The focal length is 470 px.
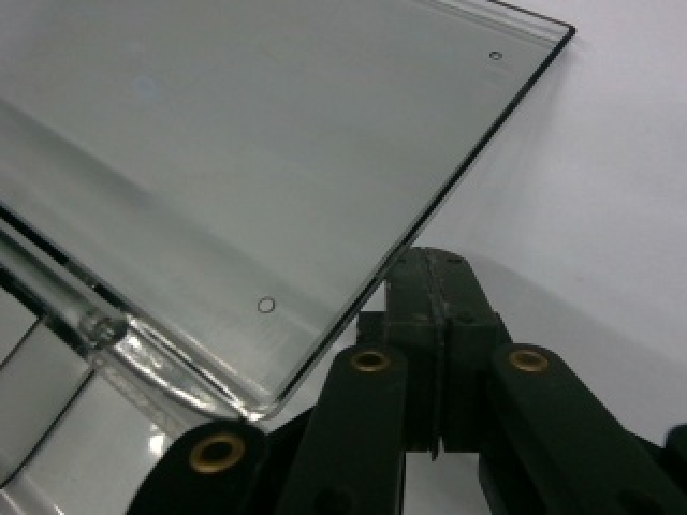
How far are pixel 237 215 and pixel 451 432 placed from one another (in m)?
0.09

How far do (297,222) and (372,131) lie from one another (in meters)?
0.03

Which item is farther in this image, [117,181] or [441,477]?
[117,181]

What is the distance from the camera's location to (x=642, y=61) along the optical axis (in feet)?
0.39

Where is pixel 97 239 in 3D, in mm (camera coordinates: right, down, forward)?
(-73, -5, 145)

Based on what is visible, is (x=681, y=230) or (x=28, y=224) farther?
(x=28, y=224)

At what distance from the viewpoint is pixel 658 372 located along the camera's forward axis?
0.10 m

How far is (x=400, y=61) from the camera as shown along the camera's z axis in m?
0.14

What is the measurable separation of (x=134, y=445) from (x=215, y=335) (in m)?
0.04

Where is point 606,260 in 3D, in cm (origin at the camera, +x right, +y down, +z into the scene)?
(6.2, 0.1, 10.5)

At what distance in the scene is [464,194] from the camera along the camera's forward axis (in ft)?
0.39

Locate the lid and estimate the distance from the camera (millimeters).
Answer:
(228, 138), 145 millimeters

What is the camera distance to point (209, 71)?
0.16 m

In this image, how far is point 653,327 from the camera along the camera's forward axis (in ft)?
0.32

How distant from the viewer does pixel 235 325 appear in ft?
0.38

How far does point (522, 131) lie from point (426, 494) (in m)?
0.09

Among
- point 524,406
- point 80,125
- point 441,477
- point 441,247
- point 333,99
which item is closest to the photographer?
point 524,406

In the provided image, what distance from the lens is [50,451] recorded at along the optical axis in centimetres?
12.6
